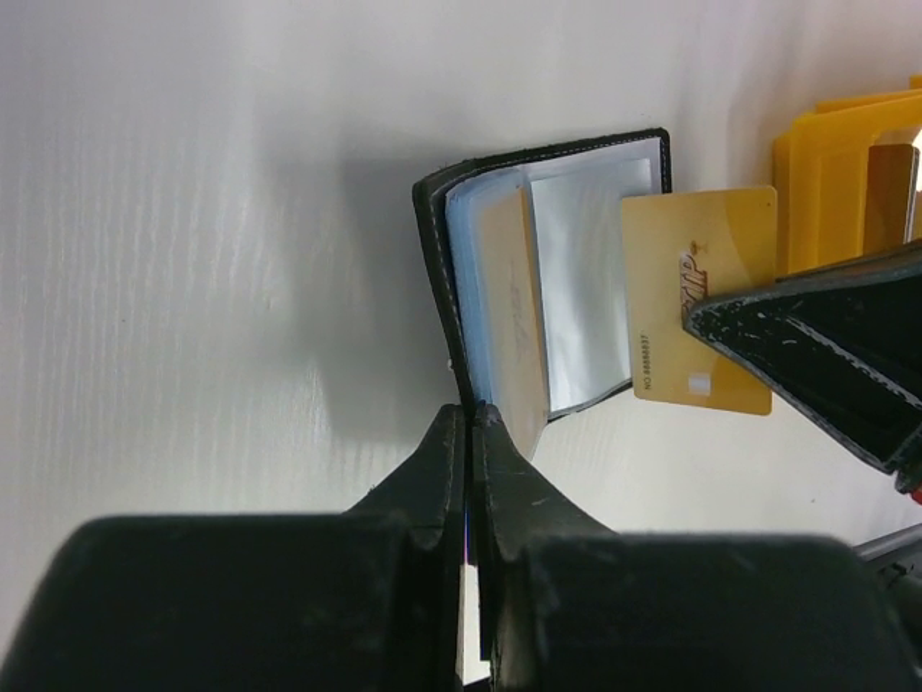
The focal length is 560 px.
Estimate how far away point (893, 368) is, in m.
0.171
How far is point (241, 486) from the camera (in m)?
0.165
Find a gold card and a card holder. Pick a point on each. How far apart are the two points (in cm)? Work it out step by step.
Gold card: pixel (696, 245), depth ~ 20.2 cm
Card holder: pixel (571, 179), depth ~ 19.7 cm
Gap across the image ~ 5.1 cm
Depth gap = 20.2 - 19.7 = 0.5 cm
Straight-line distance = sqrt(gap across the image**2 + depth gap**2) = sqrt(5.1**2 + 0.5**2) = 5.1 cm
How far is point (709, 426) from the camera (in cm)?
28.7
